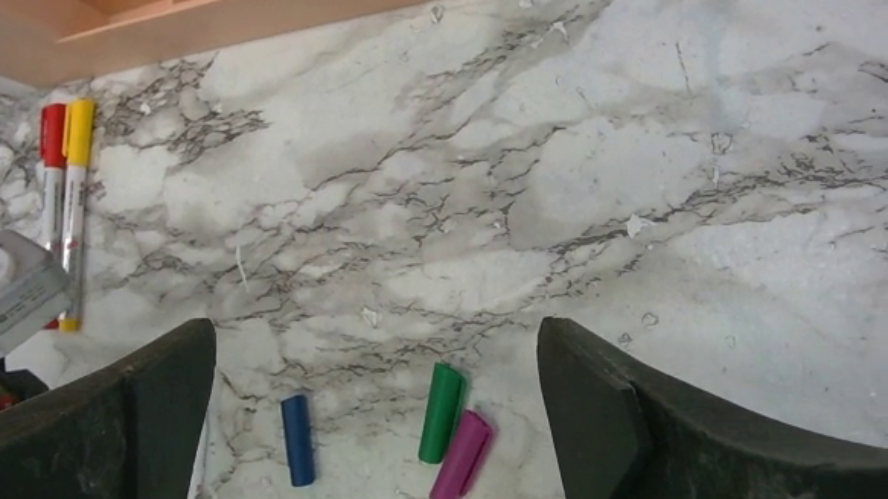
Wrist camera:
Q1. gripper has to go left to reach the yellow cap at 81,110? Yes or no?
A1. yes

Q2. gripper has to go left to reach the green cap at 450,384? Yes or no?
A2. no

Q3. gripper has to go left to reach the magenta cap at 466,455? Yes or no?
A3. no

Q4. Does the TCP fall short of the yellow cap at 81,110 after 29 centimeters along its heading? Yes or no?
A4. no

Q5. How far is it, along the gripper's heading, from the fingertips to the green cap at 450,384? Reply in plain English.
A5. Along where the gripper points, the separation between its tips and the green cap at 450,384 is 3.8 centimeters.

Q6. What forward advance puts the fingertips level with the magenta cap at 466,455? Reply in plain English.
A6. The magenta cap at 466,455 lies ahead of the gripper tips, along the gripper axis, by 1.3 centimeters.

